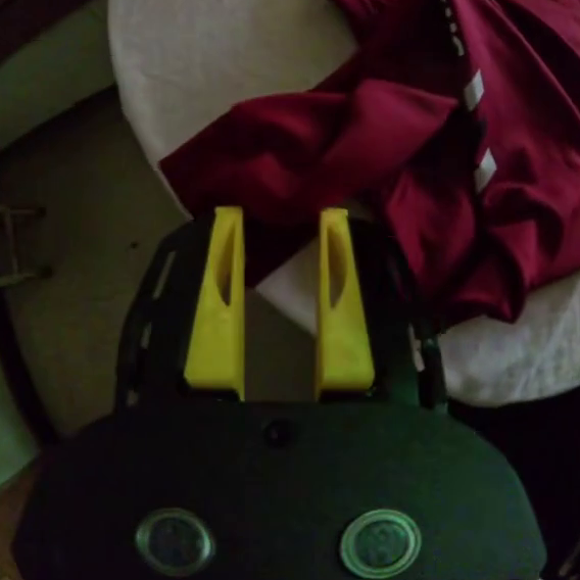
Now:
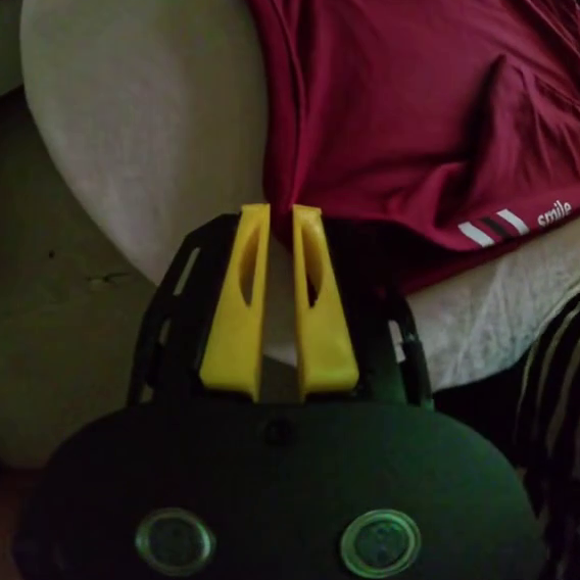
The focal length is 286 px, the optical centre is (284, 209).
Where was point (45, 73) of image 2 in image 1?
[136, 83]
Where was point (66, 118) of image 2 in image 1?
[162, 128]
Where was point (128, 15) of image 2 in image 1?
[215, 26]
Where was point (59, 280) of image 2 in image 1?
[139, 269]
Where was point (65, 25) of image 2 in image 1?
[152, 36]
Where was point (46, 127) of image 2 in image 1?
[142, 136]
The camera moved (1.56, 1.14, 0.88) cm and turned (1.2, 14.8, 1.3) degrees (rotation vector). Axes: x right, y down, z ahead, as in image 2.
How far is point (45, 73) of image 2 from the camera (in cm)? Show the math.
Same point in image 1: (136, 83)
Lens distortion: too large to triangulate
Estimated depth ≈ 18.1 cm
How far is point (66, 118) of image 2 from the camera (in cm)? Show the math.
Same point in image 1: (162, 128)
Lens distortion: too large to triangulate
Estimated depth ≈ 18.5 cm
